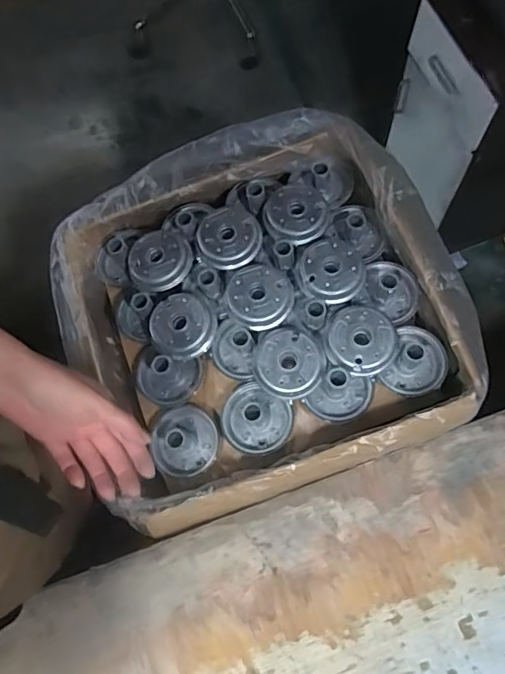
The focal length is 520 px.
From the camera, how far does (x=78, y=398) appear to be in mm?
403

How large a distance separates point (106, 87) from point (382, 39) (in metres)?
1.015

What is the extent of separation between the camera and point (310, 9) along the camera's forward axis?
76.25 inches

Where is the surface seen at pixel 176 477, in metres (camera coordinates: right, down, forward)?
(-0.100, 0.183, 0.685)

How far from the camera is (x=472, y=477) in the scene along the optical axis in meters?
0.613

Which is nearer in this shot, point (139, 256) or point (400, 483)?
point (400, 483)

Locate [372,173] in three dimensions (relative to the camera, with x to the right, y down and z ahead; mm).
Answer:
(159, -217, 694)

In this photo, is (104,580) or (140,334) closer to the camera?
(104,580)

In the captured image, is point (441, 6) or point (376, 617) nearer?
point (376, 617)

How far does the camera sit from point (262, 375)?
2.152 feet

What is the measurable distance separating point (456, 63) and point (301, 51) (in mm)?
1102

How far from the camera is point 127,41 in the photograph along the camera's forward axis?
1.820 metres

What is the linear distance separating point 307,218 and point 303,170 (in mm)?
101

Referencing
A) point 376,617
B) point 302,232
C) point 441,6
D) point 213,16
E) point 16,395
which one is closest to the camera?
point 16,395

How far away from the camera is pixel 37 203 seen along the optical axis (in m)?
1.707

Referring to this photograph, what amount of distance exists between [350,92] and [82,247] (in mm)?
1629

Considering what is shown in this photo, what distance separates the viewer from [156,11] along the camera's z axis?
5.895 ft

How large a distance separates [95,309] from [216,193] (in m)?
0.255

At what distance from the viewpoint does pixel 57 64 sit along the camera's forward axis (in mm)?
1828

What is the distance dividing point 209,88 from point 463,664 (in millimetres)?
1796

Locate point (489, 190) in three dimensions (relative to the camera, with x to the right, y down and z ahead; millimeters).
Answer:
(566, -349, 1254)

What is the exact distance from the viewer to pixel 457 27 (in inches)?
40.15

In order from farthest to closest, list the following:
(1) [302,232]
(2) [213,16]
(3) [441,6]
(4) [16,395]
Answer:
1. (2) [213,16]
2. (3) [441,6]
3. (1) [302,232]
4. (4) [16,395]
